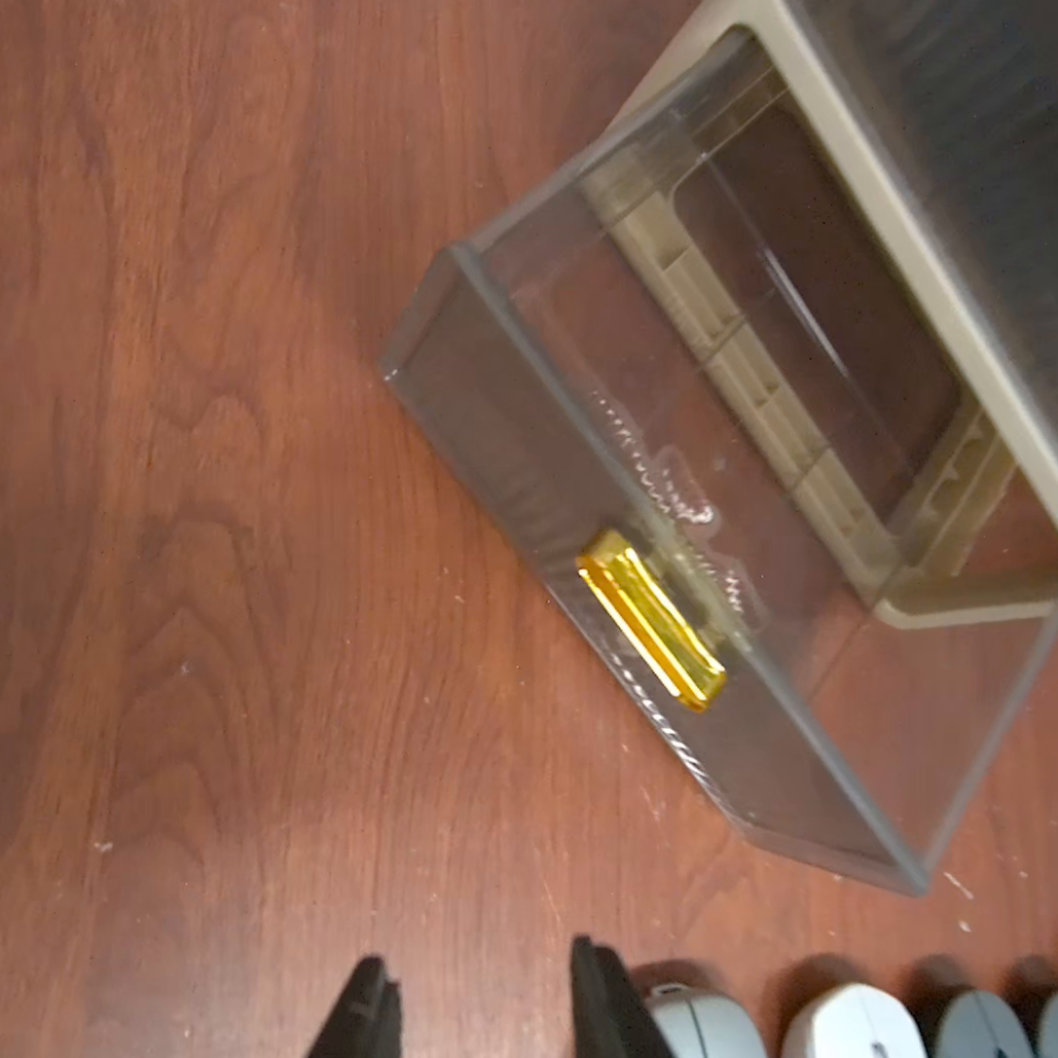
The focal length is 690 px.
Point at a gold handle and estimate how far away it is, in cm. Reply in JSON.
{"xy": [614, 572], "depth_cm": 16.4}
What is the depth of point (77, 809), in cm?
16.1
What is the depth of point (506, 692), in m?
0.21
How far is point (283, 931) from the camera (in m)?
0.17
